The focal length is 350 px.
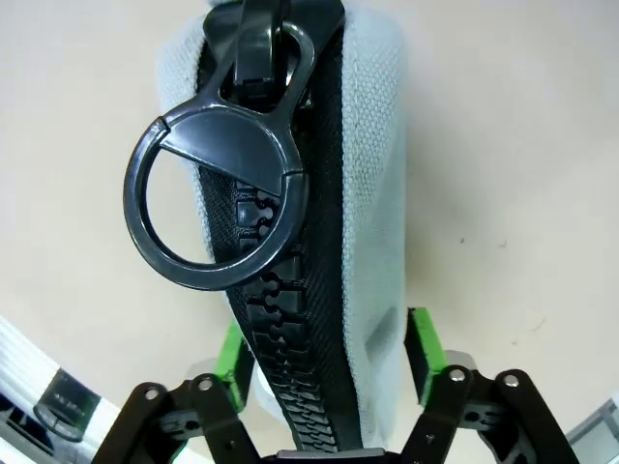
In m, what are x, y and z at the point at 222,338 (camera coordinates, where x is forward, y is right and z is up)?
(0.199, -0.051, -0.059)

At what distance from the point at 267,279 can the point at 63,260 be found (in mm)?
174

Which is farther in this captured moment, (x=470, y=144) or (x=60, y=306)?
(x=60, y=306)

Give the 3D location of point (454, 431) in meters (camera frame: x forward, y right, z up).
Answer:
(0.079, 0.039, -0.051)

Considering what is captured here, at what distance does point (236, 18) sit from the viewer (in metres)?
0.069

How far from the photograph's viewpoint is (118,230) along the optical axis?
170mm

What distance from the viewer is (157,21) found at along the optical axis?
127 mm

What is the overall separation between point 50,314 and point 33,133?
126mm

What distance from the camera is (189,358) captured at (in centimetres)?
20.6

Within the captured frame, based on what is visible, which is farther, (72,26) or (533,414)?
(72,26)

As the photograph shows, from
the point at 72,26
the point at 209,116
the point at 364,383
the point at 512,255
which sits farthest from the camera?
the point at 512,255

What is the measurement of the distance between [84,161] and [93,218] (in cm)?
3.2

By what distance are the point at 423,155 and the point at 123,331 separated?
0.202 m

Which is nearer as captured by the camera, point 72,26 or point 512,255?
point 72,26

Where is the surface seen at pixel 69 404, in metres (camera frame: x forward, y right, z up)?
(0.347, -0.314, -0.216)

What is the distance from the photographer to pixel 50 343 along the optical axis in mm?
208

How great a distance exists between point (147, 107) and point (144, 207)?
0.100 meters

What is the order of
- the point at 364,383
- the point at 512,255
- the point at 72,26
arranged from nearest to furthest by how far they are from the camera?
the point at 364,383
the point at 72,26
the point at 512,255

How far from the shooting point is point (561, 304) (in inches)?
7.57

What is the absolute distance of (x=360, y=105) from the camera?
7.0 cm

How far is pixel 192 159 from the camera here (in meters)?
0.069

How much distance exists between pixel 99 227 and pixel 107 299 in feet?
0.156

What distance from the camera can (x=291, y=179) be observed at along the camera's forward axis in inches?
2.64
